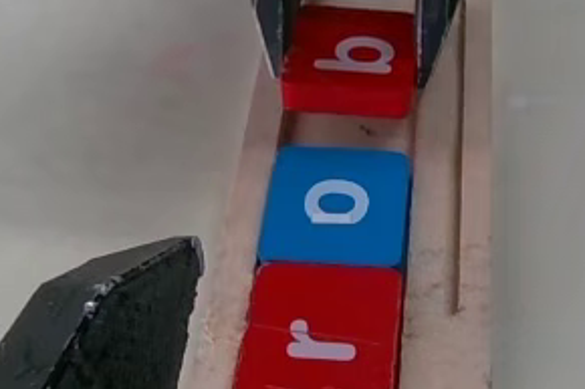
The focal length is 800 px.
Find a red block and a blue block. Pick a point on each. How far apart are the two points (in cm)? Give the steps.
Red block: at (323, 335), depth: about 16.0 cm
Blue block: at (335, 202), depth: about 17.7 cm
Difference in the image plane: about 2.7 cm
Depth difference = 17.7 - 16.0 = 1.7 cm
Total distance = sqrt(difference in the image plane^2 + depth difference^2) = sqrt(2.7^2 + 1.7^2) = 3.2 cm
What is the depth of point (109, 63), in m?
0.21
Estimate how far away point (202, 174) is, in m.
0.19
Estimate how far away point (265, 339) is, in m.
0.16
